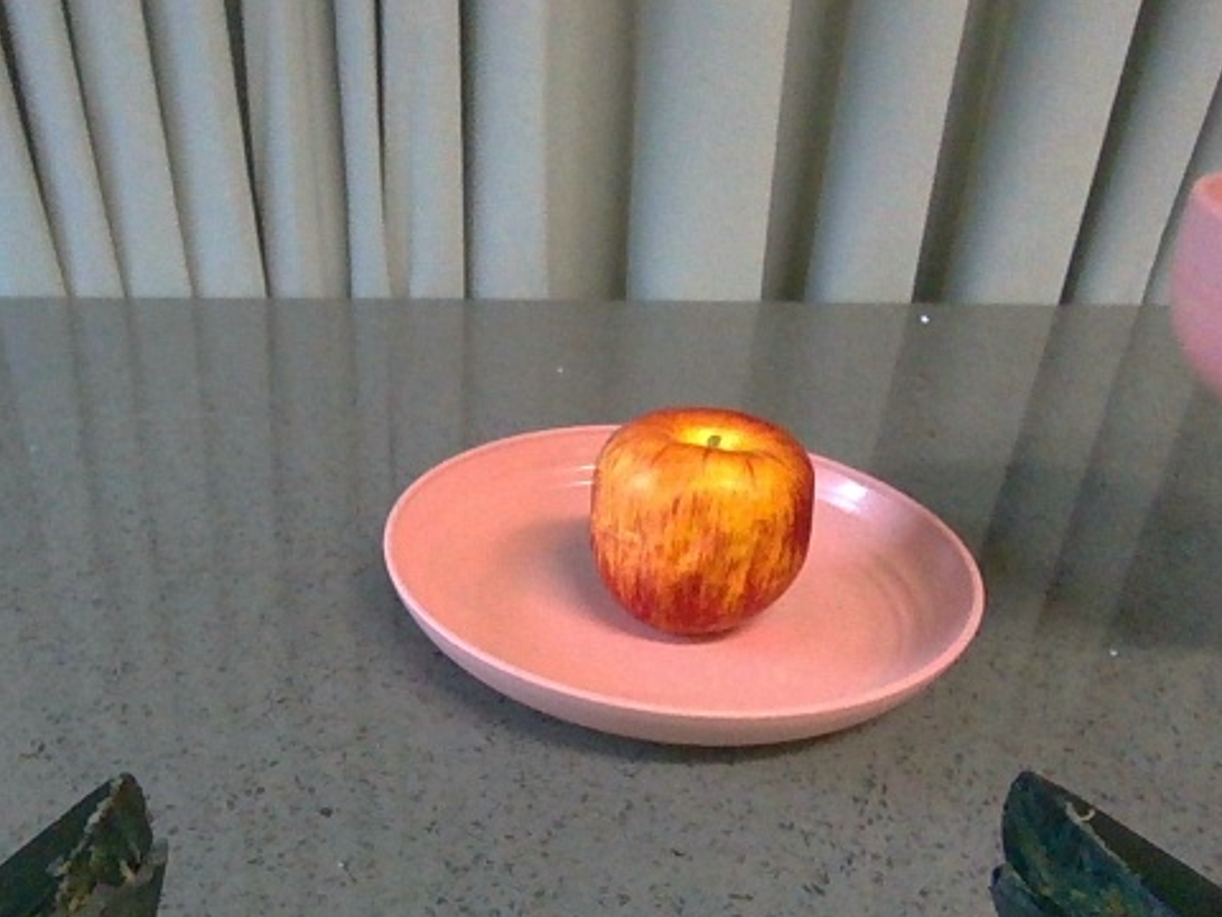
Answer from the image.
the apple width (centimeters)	7
